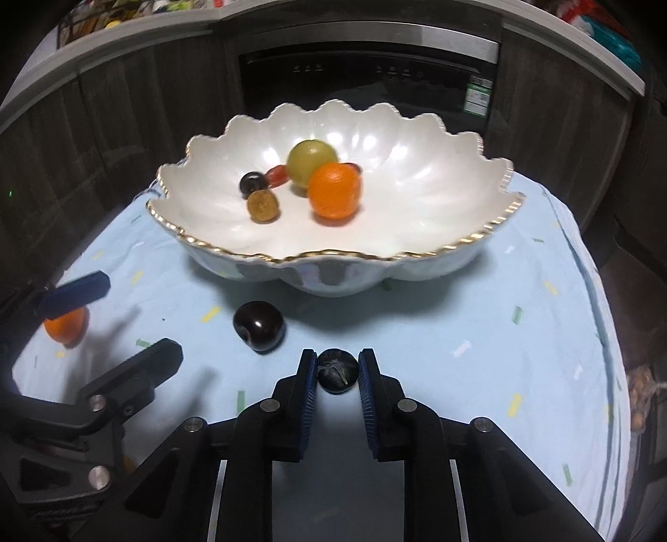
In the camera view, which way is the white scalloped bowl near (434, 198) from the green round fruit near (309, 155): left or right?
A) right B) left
A

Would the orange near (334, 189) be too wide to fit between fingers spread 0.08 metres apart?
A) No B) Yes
A

